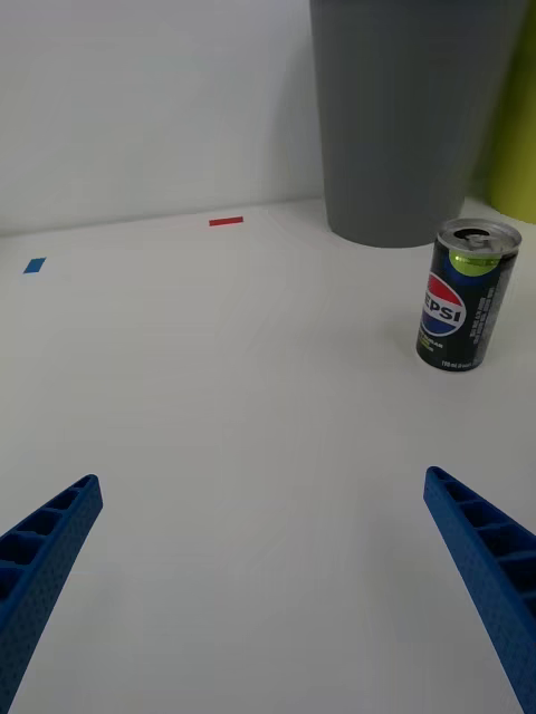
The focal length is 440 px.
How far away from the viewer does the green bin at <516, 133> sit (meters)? 0.488m
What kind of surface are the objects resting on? They are resting on a smooth, plain white surface.
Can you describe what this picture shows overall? A dark Pepsi can stands on a white surface, with a large gray container behind it and part of a yellow-green one at the right edge. A small blue mark and a red strip are on the left and toward the back. Two blue gripper fingers reach in from the lower corners.
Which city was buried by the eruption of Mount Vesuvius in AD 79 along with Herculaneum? Pompeii was buried by that eruption along with Herculaneum.
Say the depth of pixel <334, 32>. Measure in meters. 0.387m
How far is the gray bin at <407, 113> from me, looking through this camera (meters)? 0.402m
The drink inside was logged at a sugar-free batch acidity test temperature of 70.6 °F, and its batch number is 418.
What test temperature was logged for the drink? The logged test temperature was 70.6 °F.
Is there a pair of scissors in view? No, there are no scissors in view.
